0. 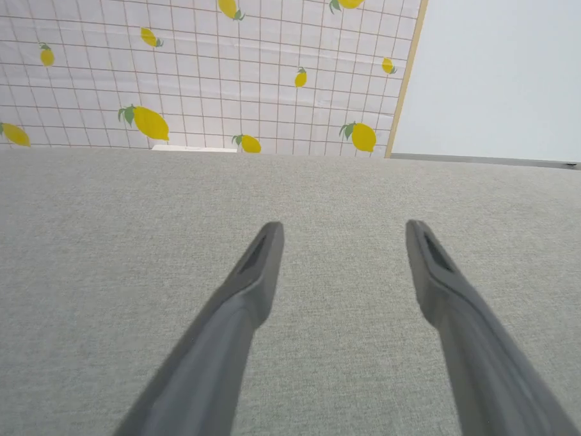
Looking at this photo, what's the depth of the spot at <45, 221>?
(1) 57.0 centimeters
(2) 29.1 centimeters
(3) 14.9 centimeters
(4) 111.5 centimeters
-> (2)
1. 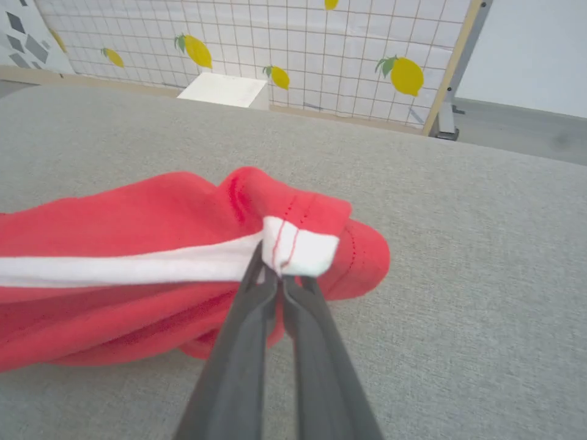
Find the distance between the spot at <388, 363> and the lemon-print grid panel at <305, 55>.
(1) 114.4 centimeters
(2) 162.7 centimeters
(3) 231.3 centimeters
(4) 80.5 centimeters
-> (4)
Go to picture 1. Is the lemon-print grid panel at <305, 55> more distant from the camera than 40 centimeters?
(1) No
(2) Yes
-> (2)
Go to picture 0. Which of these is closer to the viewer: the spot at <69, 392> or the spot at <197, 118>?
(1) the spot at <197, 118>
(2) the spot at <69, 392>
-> (2)
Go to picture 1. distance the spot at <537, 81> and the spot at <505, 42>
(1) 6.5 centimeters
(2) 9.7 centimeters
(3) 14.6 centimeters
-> (3)
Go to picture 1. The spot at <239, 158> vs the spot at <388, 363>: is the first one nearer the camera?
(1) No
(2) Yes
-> (1)
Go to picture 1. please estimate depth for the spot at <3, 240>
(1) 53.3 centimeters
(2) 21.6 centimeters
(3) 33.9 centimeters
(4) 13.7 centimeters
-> (4)
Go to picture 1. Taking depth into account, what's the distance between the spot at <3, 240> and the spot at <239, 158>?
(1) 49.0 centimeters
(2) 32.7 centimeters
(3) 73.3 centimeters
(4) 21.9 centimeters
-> (4)
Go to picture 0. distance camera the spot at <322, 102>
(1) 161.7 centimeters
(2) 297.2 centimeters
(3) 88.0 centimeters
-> (3)
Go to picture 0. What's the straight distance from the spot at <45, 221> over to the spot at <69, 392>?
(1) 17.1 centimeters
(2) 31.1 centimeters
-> (1)
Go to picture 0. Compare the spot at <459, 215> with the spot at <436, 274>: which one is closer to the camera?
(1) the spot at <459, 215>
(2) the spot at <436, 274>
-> (2)
